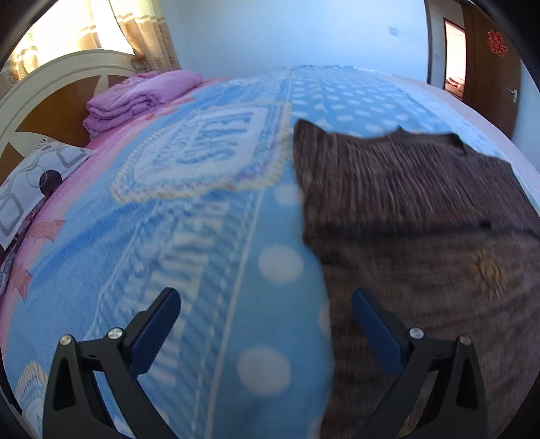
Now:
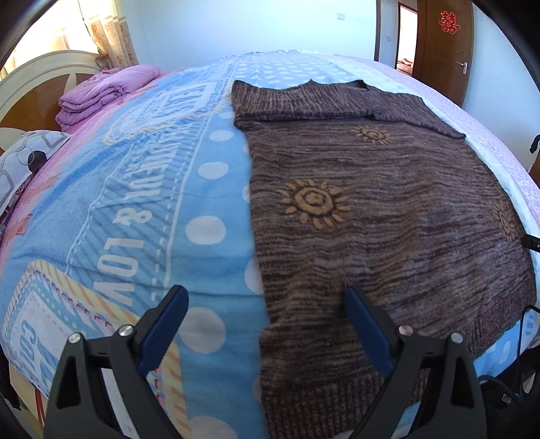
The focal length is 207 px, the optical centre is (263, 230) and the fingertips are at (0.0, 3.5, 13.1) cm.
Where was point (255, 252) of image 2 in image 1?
out of view
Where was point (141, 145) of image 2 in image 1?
[151, 229]
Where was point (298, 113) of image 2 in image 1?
[407, 223]
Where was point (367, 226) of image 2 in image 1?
out of view
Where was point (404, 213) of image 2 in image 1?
out of view
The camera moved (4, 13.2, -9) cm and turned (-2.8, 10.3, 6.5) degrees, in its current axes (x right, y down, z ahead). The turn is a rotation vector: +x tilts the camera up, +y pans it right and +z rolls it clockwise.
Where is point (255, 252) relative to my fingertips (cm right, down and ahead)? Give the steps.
Match in image 1: out of view, so can't triangulate
Depth by eye: about 13.7 cm
Right of the camera = (x - centre x) * depth / focal length = (255 - 263) * 13.7 / 207 = -0.5 cm
Down from the camera = (y - centre y) * depth / focal length = (252 - 230) * 13.7 / 207 = 1.5 cm
From the fingertips = (right, down, depth) - fingertips = (-0.5, 1.5, 13.7) - (0.0, 3.5, 13.1) = (-0.5, -2.0, 0.6) cm
Between the fingers? maybe
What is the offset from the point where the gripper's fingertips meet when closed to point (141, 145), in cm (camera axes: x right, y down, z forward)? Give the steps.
Match in image 1: (151, 229)
Lens distortion: too large to triangulate
Depth by eye: about 24.7 cm
Right of the camera: about -17.9 cm
Down from the camera: about -12.5 cm
From the fingertips = (right, down, depth) - fingertips = (-17.9, -12.5, 24.7) - (0.0, 3.5, 13.1) = (-17.9, -16.0, 11.6) cm
Between the fingers? no
